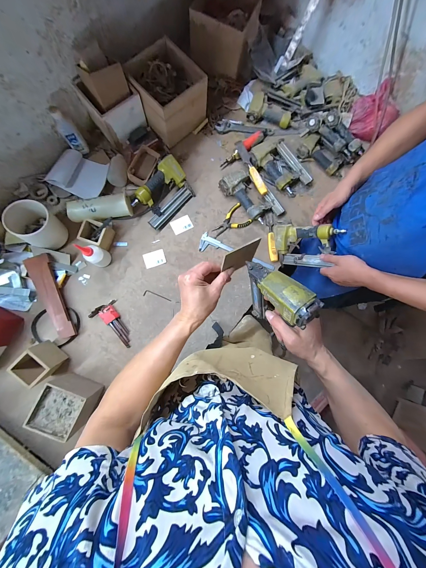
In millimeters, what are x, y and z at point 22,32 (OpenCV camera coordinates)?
(-550, -728, 608)

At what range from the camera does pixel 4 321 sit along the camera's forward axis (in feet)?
2.279

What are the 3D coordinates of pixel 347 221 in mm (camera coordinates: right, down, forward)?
(372, -172, 581)

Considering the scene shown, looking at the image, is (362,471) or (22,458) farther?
(22,458)

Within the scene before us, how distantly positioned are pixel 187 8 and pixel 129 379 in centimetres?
137.9

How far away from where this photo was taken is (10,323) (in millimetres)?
712

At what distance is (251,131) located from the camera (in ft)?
3.082

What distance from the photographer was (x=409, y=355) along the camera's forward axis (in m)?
1.705

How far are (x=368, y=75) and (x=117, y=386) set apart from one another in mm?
1572

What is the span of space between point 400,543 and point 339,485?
44mm

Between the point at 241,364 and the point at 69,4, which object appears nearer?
the point at 241,364

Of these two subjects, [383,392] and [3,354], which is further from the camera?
[383,392]

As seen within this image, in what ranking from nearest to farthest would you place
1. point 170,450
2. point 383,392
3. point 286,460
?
1. point 286,460
2. point 170,450
3. point 383,392

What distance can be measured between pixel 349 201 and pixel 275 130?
2.027ft

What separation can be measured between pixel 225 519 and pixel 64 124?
1113 mm

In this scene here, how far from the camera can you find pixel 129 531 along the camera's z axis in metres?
0.175

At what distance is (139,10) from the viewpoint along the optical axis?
0.785 metres

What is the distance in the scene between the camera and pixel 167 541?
0.157 m

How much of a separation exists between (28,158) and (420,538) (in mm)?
1280

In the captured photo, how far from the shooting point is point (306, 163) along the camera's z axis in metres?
0.942

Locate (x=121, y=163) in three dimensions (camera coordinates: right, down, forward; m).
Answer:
(-0.352, -0.465, 0.808)

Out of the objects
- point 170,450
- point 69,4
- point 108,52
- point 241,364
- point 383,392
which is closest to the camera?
point 170,450

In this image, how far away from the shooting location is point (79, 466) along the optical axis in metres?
0.267
